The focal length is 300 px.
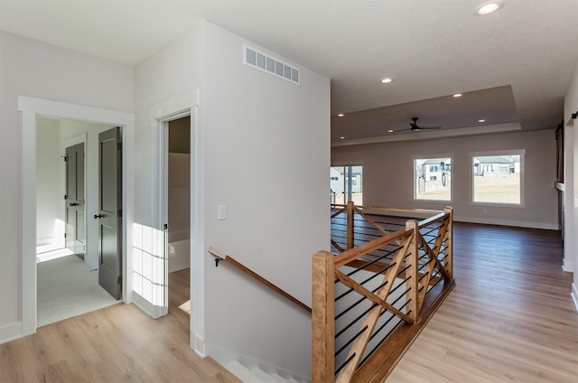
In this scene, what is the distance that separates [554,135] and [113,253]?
9.84 m

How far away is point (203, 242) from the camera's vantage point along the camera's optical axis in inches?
96.0

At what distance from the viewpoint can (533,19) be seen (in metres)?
2.34

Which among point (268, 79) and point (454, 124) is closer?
point (268, 79)

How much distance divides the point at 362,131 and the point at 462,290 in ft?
19.6

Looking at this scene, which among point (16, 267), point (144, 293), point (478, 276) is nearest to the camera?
point (16, 267)

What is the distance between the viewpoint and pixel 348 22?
7.91ft

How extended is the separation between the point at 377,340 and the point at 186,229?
132 inches

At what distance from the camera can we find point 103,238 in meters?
3.82

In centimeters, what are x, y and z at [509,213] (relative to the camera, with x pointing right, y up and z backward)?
(613, -61, -823)

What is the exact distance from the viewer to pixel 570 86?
147 inches

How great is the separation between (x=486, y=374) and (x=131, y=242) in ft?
11.6

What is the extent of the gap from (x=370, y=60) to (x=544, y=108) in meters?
4.16

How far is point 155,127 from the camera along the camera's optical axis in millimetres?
3027

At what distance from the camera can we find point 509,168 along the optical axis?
27.0ft

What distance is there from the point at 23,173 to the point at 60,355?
5.24 feet

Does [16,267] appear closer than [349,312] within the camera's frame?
Yes

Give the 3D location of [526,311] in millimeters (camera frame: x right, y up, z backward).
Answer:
(2424, -1224, -3031)

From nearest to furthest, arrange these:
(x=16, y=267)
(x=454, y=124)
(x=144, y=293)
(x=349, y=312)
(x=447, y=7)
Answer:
(x=447, y=7), (x=16, y=267), (x=144, y=293), (x=349, y=312), (x=454, y=124)

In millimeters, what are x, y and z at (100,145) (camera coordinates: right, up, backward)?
(-2392, 579, -3766)

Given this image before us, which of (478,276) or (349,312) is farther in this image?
(349,312)

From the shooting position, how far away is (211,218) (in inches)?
97.5

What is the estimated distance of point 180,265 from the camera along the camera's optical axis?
15.7 feet
